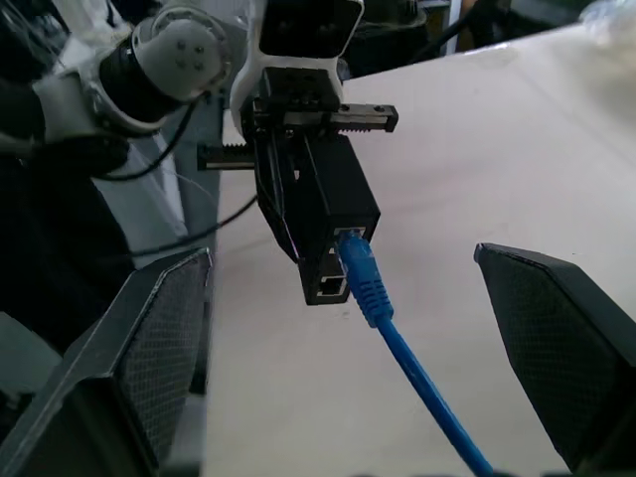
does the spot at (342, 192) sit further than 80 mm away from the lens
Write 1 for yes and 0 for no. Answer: 1
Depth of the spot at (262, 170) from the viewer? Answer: Approx. 174 mm
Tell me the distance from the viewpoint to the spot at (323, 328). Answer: Approx. 282 mm
